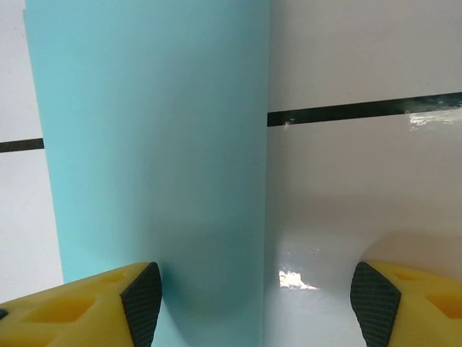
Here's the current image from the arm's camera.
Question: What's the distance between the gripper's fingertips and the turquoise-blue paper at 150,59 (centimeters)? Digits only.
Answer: 7.3

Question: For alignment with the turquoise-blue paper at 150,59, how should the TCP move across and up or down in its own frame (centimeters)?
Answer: left 3.3, up 5.8

